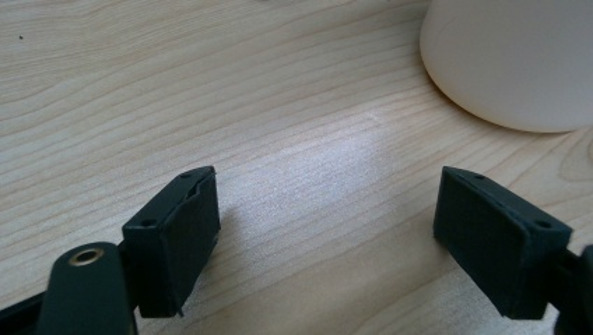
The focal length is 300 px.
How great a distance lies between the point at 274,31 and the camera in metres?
0.155

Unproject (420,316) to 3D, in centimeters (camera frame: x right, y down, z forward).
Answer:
(3.8, 4.5, 9.2)

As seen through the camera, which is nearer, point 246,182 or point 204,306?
point 204,306

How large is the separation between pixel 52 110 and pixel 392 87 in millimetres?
150

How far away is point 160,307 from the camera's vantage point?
0.220 ft

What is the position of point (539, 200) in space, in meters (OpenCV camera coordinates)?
(0.089, 0.012, 0.110)

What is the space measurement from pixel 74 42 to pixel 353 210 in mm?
160

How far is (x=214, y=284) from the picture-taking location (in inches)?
3.81

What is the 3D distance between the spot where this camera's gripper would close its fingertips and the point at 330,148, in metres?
0.018

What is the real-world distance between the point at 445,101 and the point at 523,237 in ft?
0.287

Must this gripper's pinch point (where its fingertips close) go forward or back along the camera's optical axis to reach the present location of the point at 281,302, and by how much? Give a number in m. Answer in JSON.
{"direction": "back", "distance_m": 0.019}

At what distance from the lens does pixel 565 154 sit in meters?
0.120

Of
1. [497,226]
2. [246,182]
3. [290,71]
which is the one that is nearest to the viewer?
[497,226]

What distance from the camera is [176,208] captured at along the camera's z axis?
0.225 ft

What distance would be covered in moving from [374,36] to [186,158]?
109 mm

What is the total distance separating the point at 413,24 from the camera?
0.519 feet

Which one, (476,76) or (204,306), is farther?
(476,76)

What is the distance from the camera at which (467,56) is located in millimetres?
114

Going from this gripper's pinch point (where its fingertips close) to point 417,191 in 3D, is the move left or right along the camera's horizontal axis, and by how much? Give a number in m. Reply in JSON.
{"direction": "right", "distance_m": 0.035}

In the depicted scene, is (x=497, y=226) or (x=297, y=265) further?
(x=297, y=265)

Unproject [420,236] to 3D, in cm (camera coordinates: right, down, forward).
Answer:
(4.2, 2.4, 10.4)

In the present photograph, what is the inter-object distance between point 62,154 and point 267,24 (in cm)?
11.2

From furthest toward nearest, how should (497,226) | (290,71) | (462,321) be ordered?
(290,71) → (462,321) → (497,226)

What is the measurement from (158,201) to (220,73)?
0.287 feet

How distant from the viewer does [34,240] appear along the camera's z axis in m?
0.103

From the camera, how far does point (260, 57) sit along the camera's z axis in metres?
0.146

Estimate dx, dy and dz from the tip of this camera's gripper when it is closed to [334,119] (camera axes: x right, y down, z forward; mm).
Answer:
(7, -28, 15)
